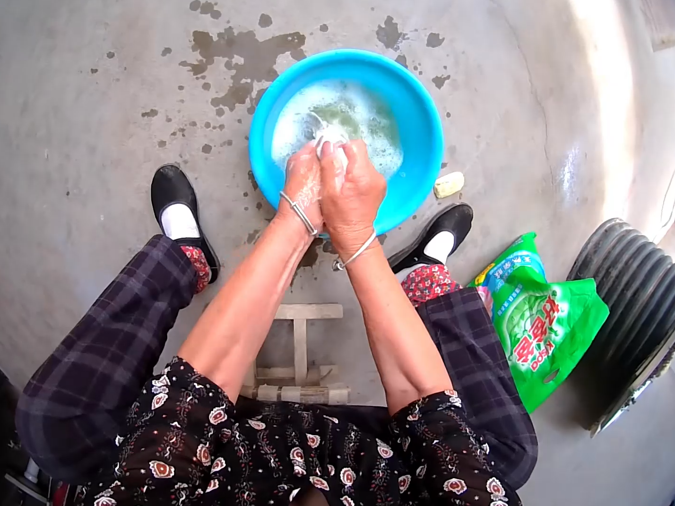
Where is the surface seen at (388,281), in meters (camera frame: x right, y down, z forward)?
(0.054, 0.031, 0.309)

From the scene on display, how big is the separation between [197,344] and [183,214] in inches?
10.03

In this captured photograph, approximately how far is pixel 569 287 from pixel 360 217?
419 mm

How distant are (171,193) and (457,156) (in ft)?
1.63

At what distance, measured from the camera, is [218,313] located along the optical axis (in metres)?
0.25

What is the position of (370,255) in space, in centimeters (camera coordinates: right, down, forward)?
(3.4, 0.2, 30.6)

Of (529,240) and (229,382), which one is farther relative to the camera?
(529,240)

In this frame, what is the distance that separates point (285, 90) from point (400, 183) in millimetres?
215

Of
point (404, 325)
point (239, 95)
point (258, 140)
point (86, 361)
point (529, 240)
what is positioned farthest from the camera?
point (529, 240)

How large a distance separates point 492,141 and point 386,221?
28.7 cm

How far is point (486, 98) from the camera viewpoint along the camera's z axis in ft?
1.40

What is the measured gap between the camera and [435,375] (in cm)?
29.2

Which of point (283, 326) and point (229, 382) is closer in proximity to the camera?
point (229, 382)

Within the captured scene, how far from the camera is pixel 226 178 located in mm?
446

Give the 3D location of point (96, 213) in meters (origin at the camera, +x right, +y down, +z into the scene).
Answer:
(-0.474, -0.080, 0.431)

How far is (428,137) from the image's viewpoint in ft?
1.20

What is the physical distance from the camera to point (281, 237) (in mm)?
284

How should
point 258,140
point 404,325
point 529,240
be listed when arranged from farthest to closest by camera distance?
point 529,240, point 258,140, point 404,325

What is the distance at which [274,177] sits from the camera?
1.233 ft

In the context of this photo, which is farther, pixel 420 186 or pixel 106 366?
pixel 420 186

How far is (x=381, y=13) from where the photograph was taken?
0.34 m

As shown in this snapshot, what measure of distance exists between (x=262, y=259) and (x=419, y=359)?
19.6cm

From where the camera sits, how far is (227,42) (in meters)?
0.33
